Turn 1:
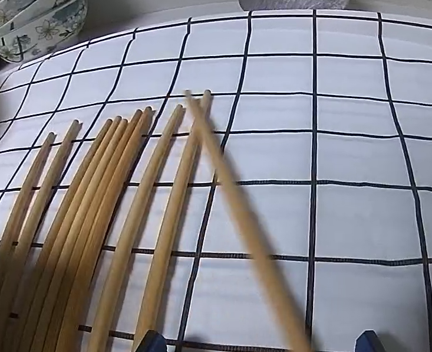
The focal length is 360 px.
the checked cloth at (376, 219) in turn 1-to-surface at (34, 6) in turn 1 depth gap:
15 cm
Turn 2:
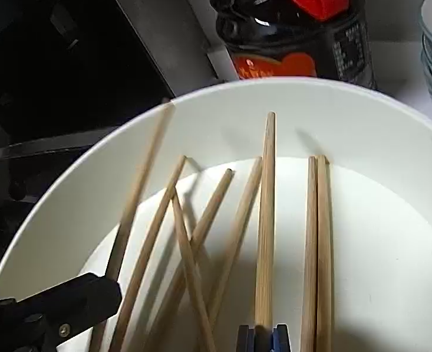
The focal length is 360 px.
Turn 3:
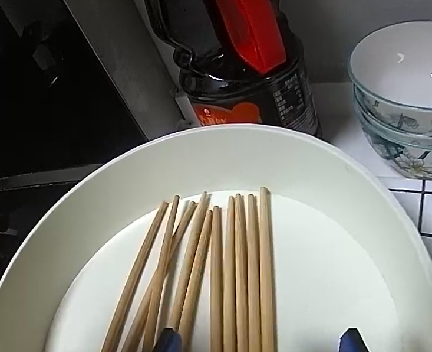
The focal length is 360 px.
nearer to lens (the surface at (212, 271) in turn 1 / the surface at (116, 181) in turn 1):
The surface at (212, 271) in turn 1
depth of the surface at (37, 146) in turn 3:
45 cm
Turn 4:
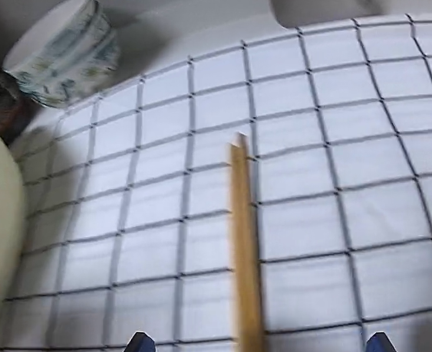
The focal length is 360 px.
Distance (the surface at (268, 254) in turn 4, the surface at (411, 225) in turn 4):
8 cm
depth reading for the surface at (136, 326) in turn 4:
19 cm
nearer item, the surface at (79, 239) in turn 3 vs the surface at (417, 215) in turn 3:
The surface at (417, 215) in turn 3
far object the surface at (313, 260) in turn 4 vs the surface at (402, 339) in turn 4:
The surface at (313, 260) in turn 4
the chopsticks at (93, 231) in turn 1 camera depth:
16 cm
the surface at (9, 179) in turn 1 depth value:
22 cm
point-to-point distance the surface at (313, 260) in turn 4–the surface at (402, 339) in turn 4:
6 cm
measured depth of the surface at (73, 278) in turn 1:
15 cm
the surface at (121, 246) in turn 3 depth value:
29 cm
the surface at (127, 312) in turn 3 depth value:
24 cm
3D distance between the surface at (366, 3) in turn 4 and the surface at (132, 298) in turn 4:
32 cm
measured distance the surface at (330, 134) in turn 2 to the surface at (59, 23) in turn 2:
25 cm
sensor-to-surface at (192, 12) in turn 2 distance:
34 cm
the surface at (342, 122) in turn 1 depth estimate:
19 cm
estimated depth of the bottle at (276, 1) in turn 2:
20 cm
